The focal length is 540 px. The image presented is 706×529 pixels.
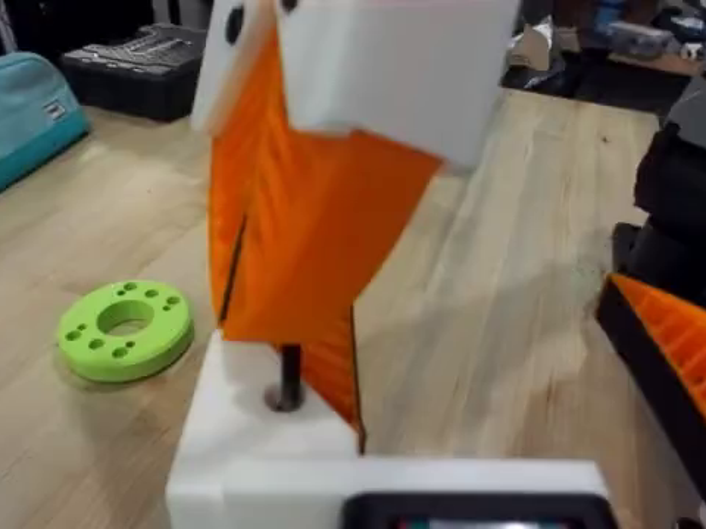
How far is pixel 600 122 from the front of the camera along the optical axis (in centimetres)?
81.7

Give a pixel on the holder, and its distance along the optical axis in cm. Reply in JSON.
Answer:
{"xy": [125, 331], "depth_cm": 39.3}

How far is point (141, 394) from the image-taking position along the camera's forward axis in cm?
35.2

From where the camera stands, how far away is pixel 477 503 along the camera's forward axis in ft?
0.325

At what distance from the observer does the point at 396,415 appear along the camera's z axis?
35.6 cm

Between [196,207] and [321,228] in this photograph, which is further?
[196,207]

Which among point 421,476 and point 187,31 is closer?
point 421,476

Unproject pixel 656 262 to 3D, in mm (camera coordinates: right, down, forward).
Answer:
(252, -2, 444)

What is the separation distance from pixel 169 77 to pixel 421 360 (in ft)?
1.632

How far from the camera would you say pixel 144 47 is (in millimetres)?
746

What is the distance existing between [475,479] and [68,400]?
1.052 ft

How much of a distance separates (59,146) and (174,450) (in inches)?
17.21

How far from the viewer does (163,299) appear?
0.397 metres

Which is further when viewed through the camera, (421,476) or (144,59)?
(144,59)

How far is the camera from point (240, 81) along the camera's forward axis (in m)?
0.154

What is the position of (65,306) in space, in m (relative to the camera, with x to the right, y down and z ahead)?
(-0.222, 0.032, 0.414)

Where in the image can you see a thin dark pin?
(289, 381)

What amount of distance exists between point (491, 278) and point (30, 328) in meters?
0.376

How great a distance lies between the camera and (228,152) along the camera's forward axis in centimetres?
16.4
